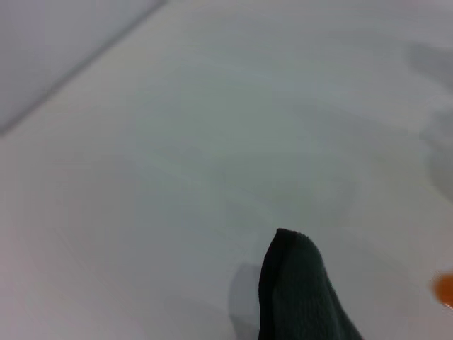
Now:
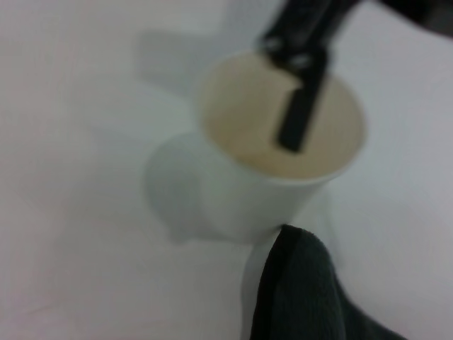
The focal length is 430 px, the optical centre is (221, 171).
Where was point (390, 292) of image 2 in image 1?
out of view
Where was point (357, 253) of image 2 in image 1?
out of view
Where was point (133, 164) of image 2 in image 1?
[421, 146]
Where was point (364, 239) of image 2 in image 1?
out of view
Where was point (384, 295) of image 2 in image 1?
out of view
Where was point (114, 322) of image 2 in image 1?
[413, 238]
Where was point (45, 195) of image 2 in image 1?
[360, 153]
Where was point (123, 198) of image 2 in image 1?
[415, 166]
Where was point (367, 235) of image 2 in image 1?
out of view
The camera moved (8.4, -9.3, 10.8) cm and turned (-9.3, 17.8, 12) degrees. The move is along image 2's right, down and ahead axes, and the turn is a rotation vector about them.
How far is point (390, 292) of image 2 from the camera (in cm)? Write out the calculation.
In image 1: out of view, so can't triangulate
Estimated depth ≈ 23.2 cm
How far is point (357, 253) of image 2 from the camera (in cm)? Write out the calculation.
In image 1: out of view, so can't triangulate
Estimated depth ≈ 24.2 cm
